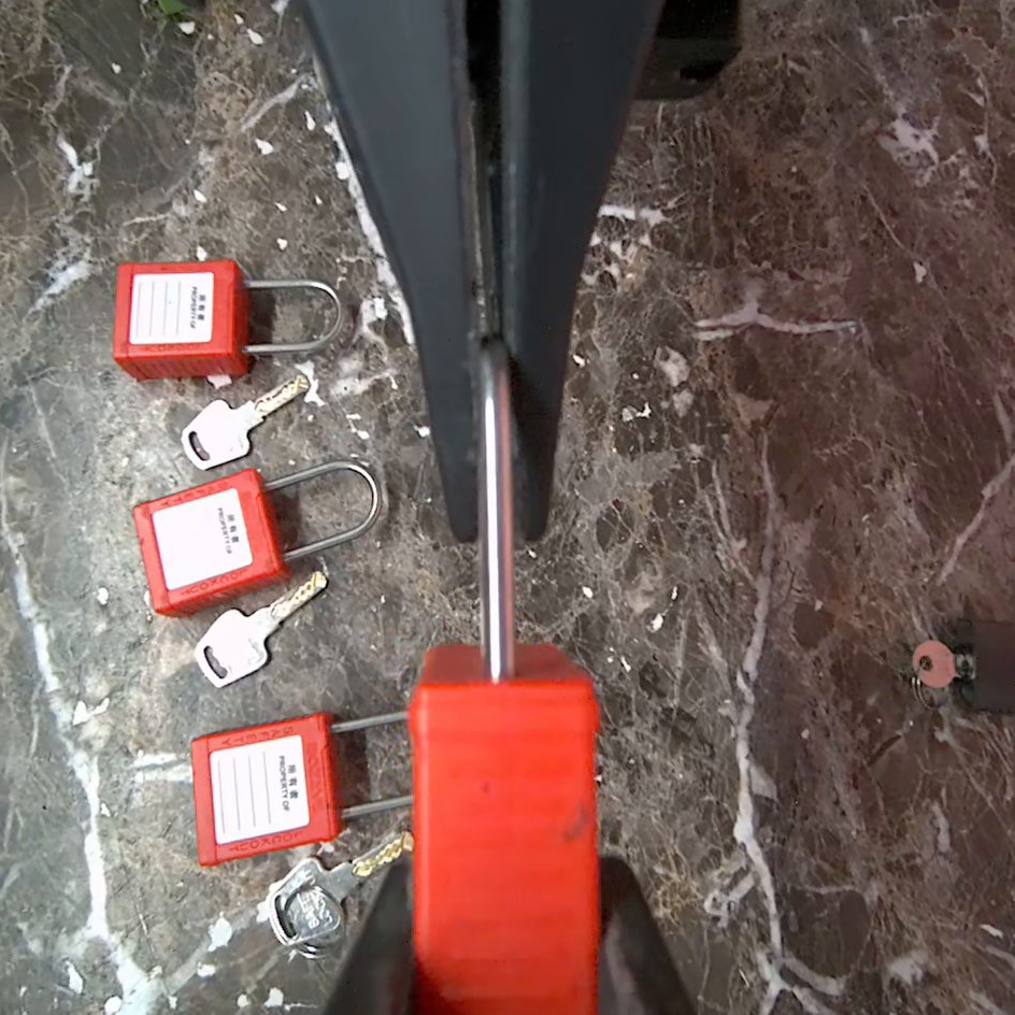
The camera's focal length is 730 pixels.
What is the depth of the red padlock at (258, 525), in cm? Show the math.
Physical size ≈ 4.0 cm
Edge pixels: (240, 470), (277, 580)
Size in the image = √((277 - 240)² + (580 - 470)²) = 116 px
Depth = focal length × physical size / size in the image = 730 × 4.0 / 116 = 25.2 cm
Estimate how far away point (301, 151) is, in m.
0.32
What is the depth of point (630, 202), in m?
0.33
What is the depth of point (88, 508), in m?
0.28
